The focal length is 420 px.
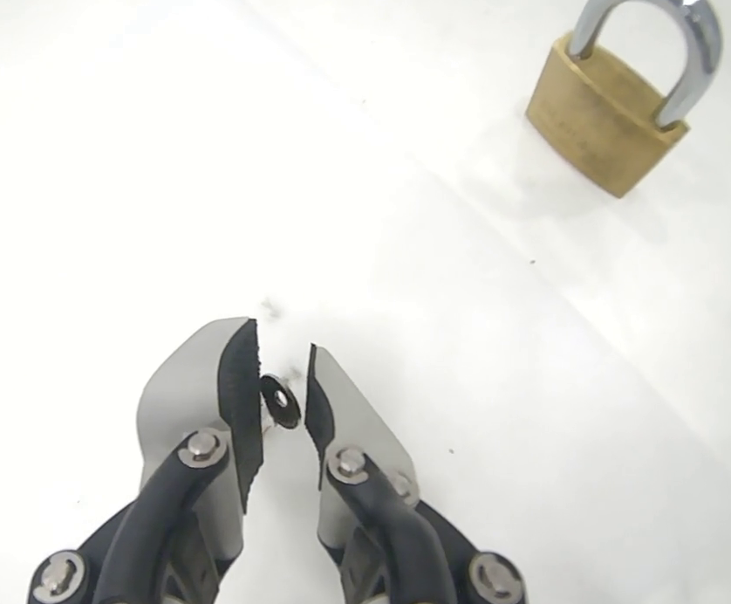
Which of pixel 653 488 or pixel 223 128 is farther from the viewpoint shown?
pixel 223 128

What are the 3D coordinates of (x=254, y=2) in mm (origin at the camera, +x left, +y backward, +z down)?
(50, -196, -135)

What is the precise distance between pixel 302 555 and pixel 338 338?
7.8 centimetres

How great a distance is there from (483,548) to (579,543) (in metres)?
0.03

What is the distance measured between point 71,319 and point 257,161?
0.349 feet

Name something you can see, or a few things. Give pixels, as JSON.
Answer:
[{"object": "key", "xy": [283, 401]}]

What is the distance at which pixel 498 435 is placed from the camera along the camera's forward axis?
0.14m

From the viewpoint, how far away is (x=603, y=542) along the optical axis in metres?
0.13

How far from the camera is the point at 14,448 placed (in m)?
0.15

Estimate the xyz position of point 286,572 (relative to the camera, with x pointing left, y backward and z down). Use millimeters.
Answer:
(26, -132, 94)

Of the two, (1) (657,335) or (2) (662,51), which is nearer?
(1) (657,335)

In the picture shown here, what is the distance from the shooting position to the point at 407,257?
0.520 feet

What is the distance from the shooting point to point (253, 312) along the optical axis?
0.16 metres

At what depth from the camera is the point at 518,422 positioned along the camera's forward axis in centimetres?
14.1

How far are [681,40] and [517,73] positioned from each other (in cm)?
5.8

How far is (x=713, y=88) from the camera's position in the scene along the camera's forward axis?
0.544 feet

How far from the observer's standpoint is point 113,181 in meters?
0.18
